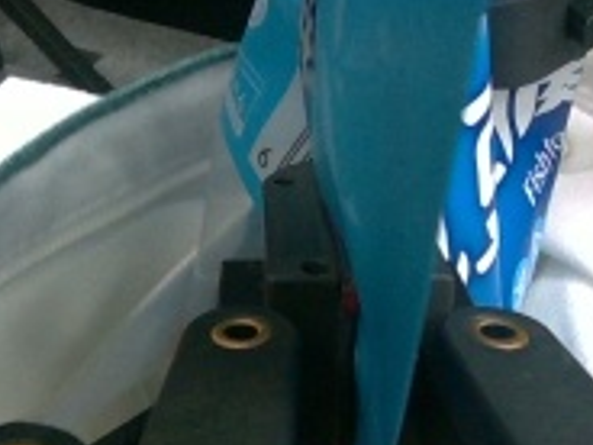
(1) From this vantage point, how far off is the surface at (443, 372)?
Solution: Approx. 7.3 centimeters
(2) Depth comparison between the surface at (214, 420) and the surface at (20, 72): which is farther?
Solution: The surface at (20, 72)
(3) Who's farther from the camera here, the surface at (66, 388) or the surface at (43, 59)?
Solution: The surface at (43, 59)
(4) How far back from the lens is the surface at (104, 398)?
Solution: Approx. 16.3 centimeters
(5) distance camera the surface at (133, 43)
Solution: Approx. 141.6 centimeters
